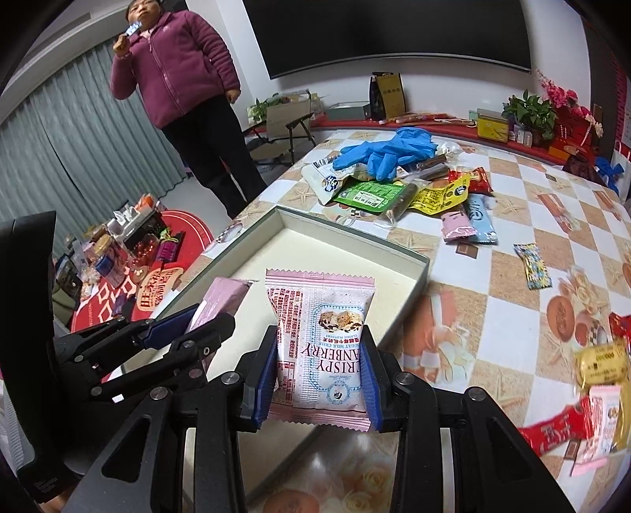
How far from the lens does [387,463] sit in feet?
0.42

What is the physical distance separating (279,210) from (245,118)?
7.291ft

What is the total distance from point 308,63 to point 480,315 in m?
1.83

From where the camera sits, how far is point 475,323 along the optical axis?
177mm

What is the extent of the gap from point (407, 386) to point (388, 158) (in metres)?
0.35

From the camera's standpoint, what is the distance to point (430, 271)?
22.5cm

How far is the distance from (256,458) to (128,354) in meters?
0.12

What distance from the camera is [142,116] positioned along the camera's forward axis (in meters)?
1.74

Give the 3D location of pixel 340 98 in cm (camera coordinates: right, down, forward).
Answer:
(16.4, -124.5, 145.4)

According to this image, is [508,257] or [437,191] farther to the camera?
[437,191]

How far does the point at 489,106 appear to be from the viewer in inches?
36.06

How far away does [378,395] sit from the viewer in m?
0.07

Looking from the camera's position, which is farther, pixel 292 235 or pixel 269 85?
pixel 269 85

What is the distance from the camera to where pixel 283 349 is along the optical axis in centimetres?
10.3

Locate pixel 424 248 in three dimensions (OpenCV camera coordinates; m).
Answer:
(0.116, -0.024, 0.246)

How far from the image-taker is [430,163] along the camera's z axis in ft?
1.12

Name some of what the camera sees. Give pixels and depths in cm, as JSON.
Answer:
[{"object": "desk", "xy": [509, 276], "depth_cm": 19.2}, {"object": "cranberry crisp packet", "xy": [321, 335], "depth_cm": 10.5}]

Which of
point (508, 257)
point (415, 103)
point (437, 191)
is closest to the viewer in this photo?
point (508, 257)
